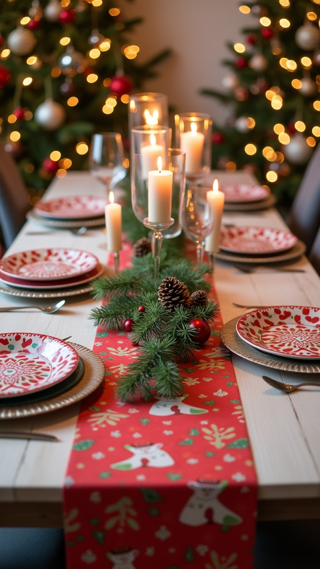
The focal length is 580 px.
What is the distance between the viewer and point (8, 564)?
3.30 ft

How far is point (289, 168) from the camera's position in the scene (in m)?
3.50

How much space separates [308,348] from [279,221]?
938mm

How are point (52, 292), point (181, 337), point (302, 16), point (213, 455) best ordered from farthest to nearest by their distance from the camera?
point (302, 16)
point (52, 292)
point (181, 337)
point (213, 455)

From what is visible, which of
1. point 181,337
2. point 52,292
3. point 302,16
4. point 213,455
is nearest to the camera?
point 213,455

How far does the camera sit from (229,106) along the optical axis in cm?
388

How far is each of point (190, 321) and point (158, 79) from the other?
3.09 metres

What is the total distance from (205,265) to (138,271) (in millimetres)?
153

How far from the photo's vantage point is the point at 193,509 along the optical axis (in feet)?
2.37

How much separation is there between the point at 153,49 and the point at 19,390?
10.9 ft

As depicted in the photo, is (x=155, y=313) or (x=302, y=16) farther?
(x=302, y=16)

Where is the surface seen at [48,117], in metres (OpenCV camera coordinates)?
(-0.58, -0.88, 3.07)

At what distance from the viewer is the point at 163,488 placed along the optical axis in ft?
2.35

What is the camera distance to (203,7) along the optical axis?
364 cm

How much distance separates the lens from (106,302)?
127 centimetres

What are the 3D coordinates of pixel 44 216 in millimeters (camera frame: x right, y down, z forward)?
(-365, -213, 1842)

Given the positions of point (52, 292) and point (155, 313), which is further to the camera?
point (52, 292)

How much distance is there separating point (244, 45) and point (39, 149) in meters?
1.45

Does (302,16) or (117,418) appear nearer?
(117,418)

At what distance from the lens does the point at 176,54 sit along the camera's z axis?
148 inches

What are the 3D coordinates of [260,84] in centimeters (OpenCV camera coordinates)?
(59, -118, 346)

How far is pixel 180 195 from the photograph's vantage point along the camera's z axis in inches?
51.0

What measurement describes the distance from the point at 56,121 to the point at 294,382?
2.47m
